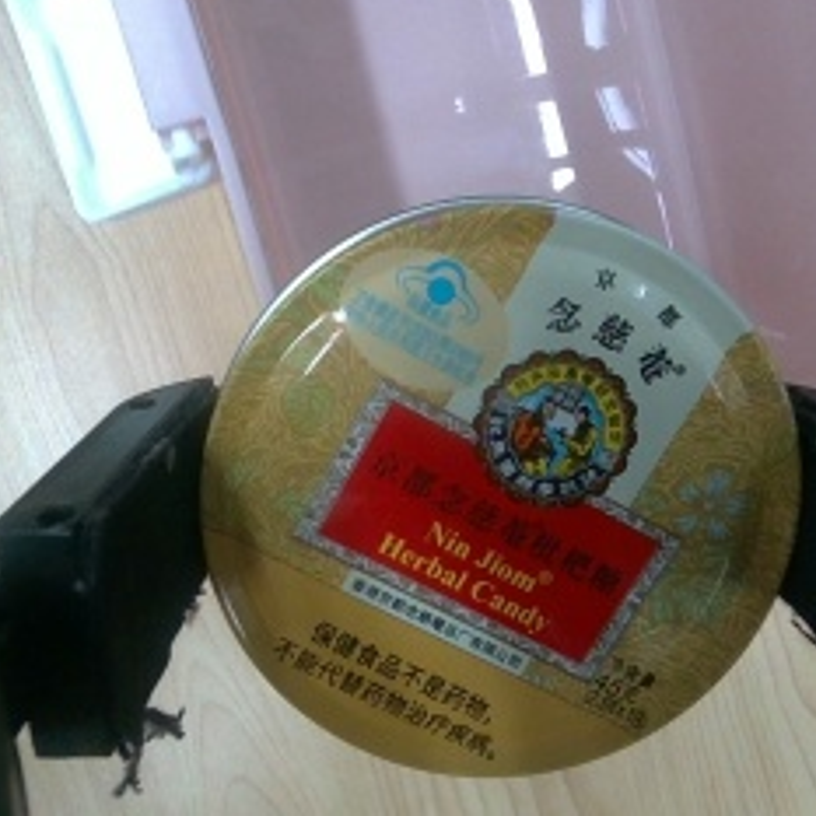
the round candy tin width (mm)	65
